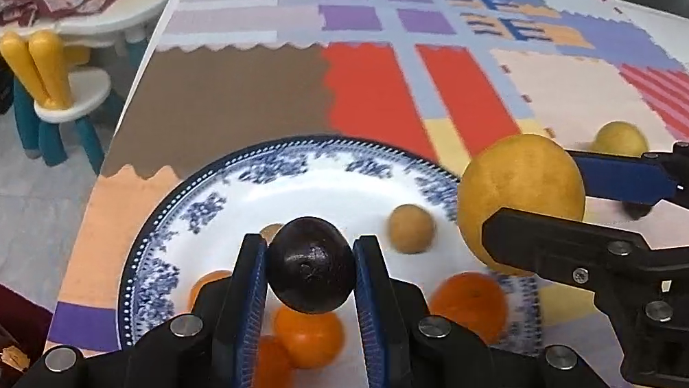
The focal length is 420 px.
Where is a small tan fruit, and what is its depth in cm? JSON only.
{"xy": [411, 229], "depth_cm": 21.3}
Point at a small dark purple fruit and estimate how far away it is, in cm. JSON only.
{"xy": [313, 275], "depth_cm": 10.5}
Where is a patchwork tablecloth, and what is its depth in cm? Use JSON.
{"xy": [383, 86], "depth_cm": 34.8}
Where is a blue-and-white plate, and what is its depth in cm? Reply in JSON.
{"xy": [150, 244], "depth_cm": 20.7}
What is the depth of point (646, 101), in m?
0.367
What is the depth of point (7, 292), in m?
0.304
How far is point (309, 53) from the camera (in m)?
0.385
